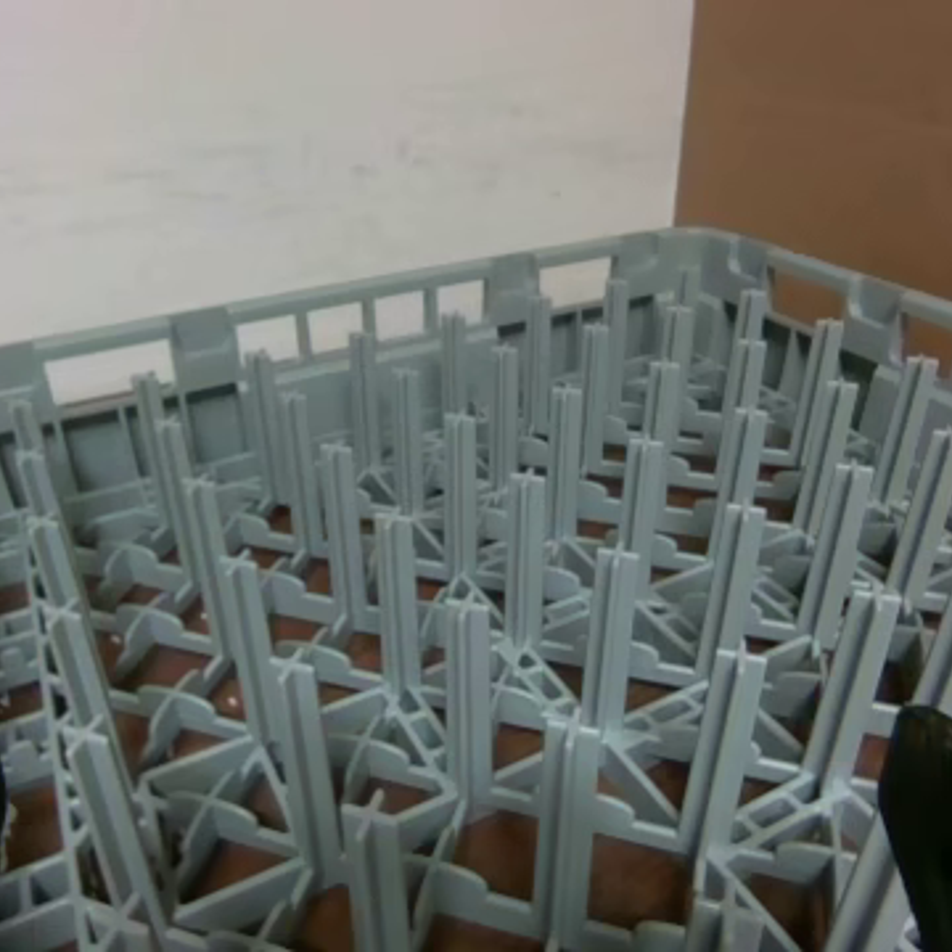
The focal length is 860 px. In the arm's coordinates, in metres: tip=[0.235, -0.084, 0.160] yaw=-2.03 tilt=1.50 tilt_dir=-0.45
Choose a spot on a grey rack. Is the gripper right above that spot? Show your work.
Grey rack: at (310, 583)
Spot straight below the gripper: below the picture
Gap right in the picture ~ -0.073 m
Gap up in the picture ~ 0.258 m
Picture right, in the arm's axes = (cos(yaw), sin(yaw)) = (cos(-2.03), sin(-2.03)) = (-0.443, -0.896)
Picture up, in the arm's axes = (-sin(yaw), cos(yaw)) = (0.896, -0.443)
Move = gap right * picture right + gap up * picture up = -0.073 * (-0.443, -0.896) + 0.258 * (0.896, -0.443) = (0.264, -0.049) m
Target = tip + move = (0.235, -0.084) + (0.264, -0.049) = (0.499, -0.133) m
Distance to move = sqrt(0.264**2 + (-0.049)**2) = 0.269 m
Lined up (within 0.02 m)? 0.269 >= 0.02, so no
